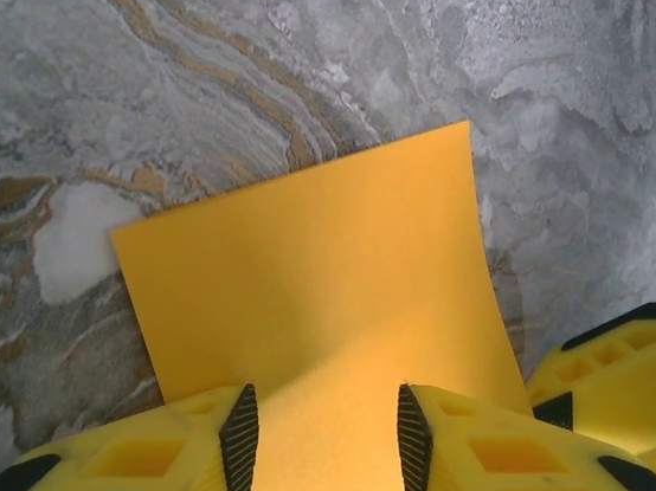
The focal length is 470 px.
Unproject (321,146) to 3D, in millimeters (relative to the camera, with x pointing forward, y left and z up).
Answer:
(98, 1, 21)

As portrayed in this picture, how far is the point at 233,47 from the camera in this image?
0.083 metres

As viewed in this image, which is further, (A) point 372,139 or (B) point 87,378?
(A) point 372,139

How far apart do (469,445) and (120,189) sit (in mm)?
66

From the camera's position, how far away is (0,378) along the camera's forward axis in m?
0.069

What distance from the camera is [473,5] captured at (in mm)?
121

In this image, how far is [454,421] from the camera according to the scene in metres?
0.073

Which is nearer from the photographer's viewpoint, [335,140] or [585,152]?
[335,140]

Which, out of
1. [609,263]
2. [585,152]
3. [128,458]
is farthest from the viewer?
[609,263]

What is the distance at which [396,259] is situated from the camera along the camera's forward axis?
116mm

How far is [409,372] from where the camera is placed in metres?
0.125

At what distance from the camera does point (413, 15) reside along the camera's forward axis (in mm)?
109

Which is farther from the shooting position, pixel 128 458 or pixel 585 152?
pixel 585 152

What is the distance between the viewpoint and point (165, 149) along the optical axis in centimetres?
7.8

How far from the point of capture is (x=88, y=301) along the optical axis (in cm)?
7.4

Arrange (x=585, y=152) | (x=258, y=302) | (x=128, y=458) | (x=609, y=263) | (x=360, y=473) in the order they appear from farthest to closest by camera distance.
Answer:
1. (x=609, y=263)
2. (x=585, y=152)
3. (x=360, y=473)
4. (x=258, y=302)
5. (x=128, y=458)

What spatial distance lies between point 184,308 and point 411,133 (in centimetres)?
6.8

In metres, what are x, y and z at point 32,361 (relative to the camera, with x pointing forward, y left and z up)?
(0.071, 0.046, -0.018)

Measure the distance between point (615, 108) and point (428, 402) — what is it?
6.29 inches

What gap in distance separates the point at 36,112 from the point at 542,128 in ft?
0.463

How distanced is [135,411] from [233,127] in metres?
0.054

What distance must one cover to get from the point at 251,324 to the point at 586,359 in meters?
0.117

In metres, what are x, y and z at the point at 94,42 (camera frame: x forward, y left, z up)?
(0.069, 0.036, 0.031)
